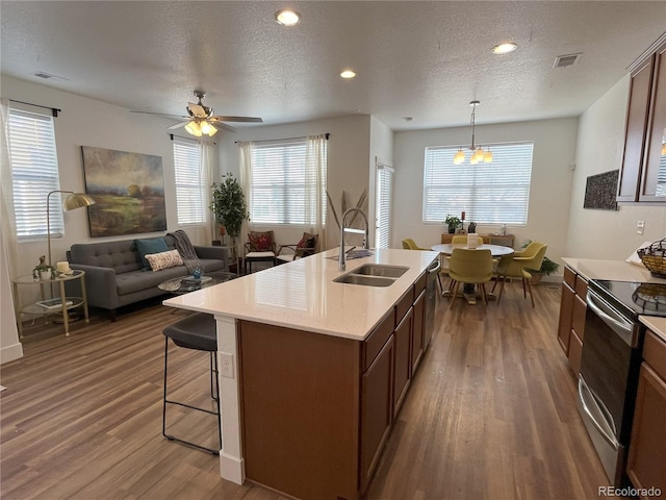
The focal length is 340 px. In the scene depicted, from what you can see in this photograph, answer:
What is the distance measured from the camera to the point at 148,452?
196 cm

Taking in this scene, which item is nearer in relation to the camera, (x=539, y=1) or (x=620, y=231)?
(x=539, y=1)

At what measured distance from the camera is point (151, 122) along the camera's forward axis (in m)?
5.23

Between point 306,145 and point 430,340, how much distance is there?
3.92 metres

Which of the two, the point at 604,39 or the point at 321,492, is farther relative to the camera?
the point at 604,39

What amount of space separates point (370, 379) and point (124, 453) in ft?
5.06

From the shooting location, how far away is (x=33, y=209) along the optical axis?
13.0ft

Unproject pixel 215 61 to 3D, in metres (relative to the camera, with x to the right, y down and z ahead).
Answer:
(-1.11, -1.78, 3.21)

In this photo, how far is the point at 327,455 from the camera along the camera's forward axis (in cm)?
154

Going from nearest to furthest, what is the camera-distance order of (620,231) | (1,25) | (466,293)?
(1,25), (620,231), (466,293)

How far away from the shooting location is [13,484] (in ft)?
5.69

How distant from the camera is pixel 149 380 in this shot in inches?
107

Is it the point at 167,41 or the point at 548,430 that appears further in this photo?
the point at 167,41

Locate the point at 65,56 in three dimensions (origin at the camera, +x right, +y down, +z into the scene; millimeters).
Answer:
(-2443, -1760, 3100)

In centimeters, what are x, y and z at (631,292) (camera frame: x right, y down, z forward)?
(167, 24, 191)

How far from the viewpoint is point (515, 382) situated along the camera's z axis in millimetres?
2721

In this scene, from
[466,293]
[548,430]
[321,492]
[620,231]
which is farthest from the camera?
[466,293]

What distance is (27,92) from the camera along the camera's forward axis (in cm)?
380

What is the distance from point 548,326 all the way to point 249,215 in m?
5.14

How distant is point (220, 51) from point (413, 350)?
9.82 feet

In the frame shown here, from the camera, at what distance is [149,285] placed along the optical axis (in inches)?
169

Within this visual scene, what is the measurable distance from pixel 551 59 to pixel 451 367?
2950 mm

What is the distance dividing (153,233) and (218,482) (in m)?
4.46
